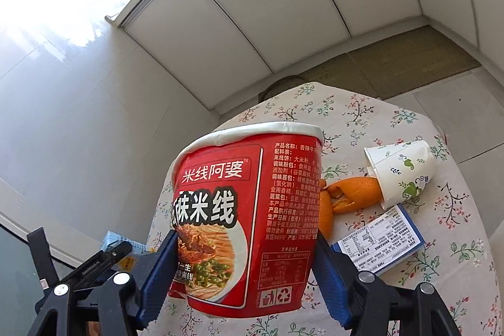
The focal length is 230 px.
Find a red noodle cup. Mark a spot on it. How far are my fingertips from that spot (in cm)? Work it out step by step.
Where the fingertips would meet: pixel (246, 239), depth ≈ 12.9 cm
Red noodle cup: pixel (249, 217), depth ≈ 8.8 cm
Ahead = object depth - fingertip depth = 8.8 - 12.9 = -4.1 cm
Right of the fingertips ≈ 0.1 cm
Down from the fingertips ≈ -2.1 cm
Distance = sqrt(ahead^2 + right^2 + down^2) = sqrt((-4.1)^2 + 0.1^2 + (-2.1)^2) = 4.6 cm
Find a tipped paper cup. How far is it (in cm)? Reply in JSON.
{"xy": [400, 173], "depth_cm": 20.0}
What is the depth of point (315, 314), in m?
0.21
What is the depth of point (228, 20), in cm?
75.0
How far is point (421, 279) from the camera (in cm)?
15.8
